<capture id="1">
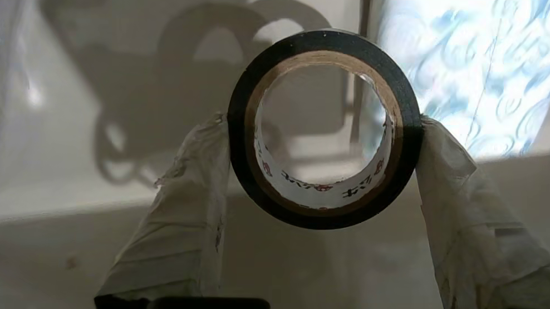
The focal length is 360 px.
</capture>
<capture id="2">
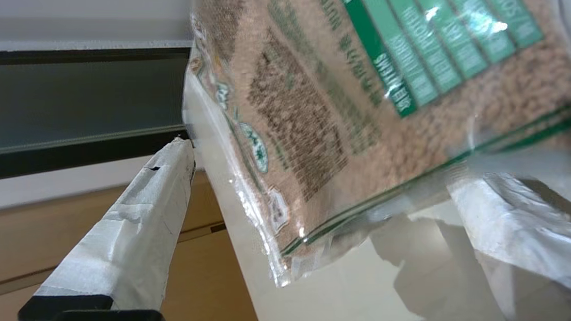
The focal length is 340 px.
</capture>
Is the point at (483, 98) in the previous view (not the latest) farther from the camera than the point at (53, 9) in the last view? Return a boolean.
False
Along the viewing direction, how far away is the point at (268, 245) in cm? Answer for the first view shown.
Around 23.3 cm
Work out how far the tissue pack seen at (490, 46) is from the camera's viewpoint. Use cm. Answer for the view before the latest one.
Around 14.9 cm
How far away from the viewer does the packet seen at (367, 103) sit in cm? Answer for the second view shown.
Around 11.3 cm
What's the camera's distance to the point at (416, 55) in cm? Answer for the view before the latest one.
Around 15.2 cm
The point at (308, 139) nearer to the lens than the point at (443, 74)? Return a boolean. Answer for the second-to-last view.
False
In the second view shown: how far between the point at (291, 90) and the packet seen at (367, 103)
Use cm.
Around 4.5 cm
